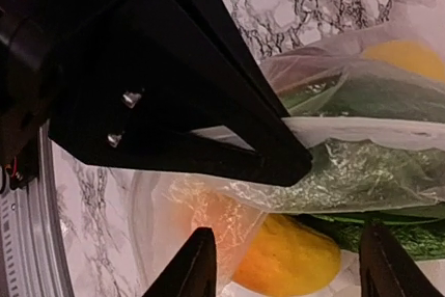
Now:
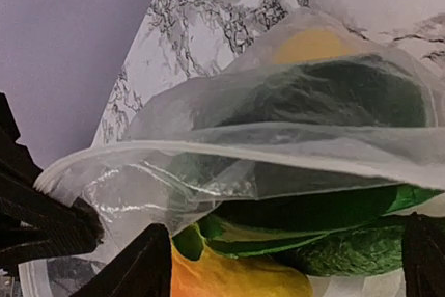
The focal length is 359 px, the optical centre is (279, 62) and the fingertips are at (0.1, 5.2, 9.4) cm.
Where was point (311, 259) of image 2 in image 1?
[352, 235]
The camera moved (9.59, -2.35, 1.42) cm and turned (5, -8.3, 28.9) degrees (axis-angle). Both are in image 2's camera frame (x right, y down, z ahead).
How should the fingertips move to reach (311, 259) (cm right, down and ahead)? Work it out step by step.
Match in image 1: (352, 235)
Lens distortion: noticeable, but triangulation still works here
With the camera's turn undone = (352, 235) rotated by (-5, 8.3, -28.9) degrees = (503, 208)
Parallax in x = 503 − 311 = 192 px
Pixels from centre = 503 − 279 = 224 px
Depth = (focal length × move right − pixels from centre × move ahead) / parallax = (359 × 9.59 − 224 × 1.42) / 192 = (3442.81 − 318.08) / 192 = 3124.73 / 192 = 16.3 cm
Right of the camera ≈ 1.6 cm
Down from the camera ≈ 10.0 cm
From the fingertips = (right, down, depth) − fingertips = (1.6, 10.0, 16.3) − (0.1, 5.2, 9.4) = (1.5, 4.8, 6.9) cm
Between the fingers? no
